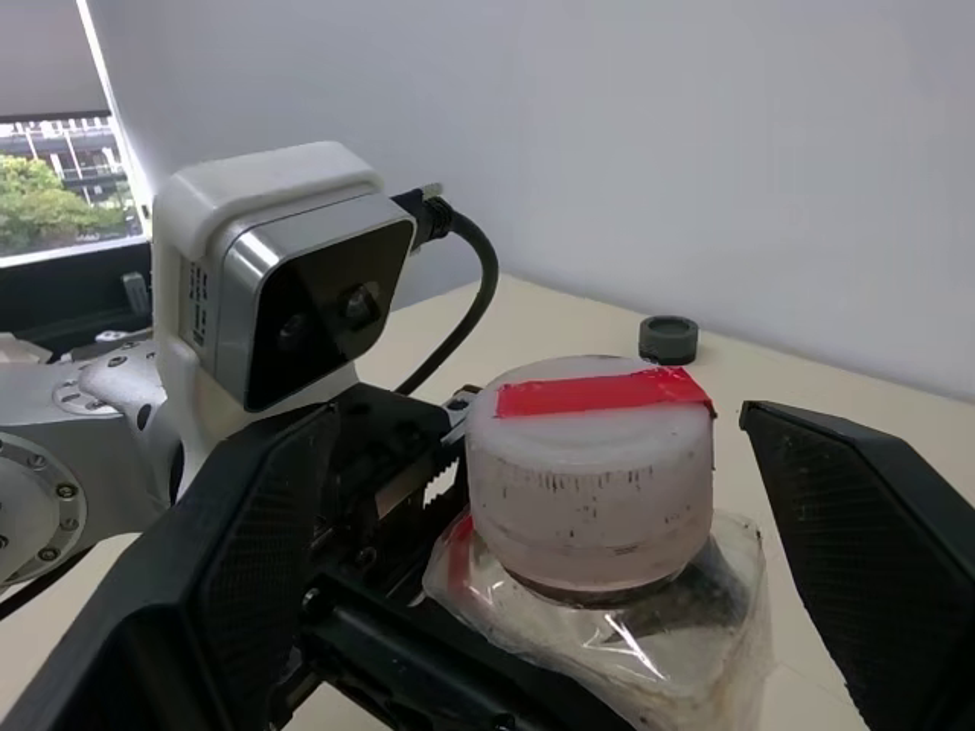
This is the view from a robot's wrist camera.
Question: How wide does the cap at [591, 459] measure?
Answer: About 0.037 meters across.

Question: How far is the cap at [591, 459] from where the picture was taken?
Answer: Depth: 0.082 meters.

